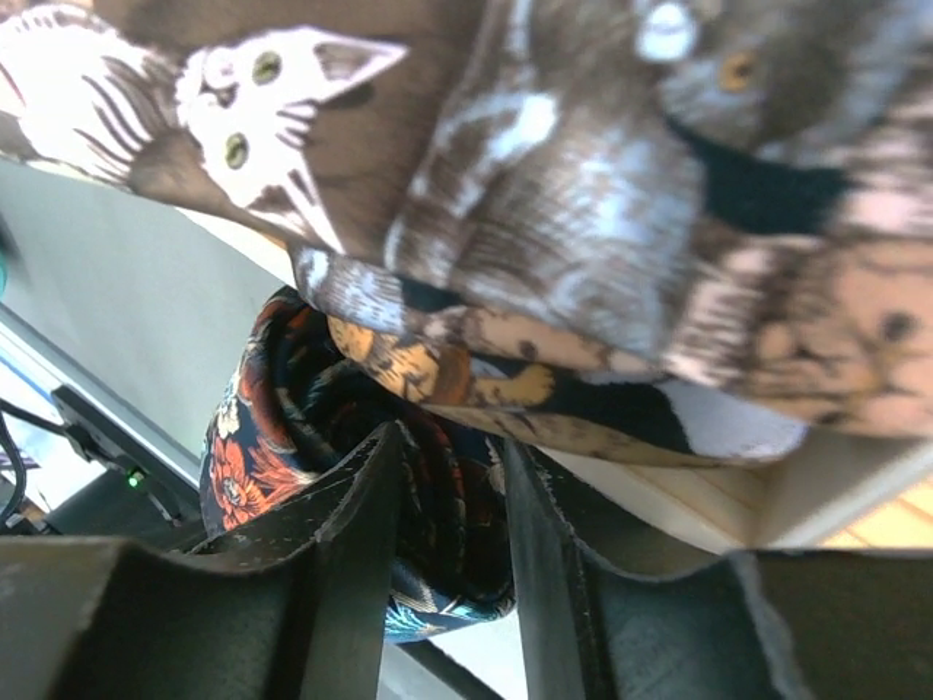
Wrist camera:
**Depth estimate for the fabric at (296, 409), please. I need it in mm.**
126 mm.

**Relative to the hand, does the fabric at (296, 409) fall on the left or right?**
Left.

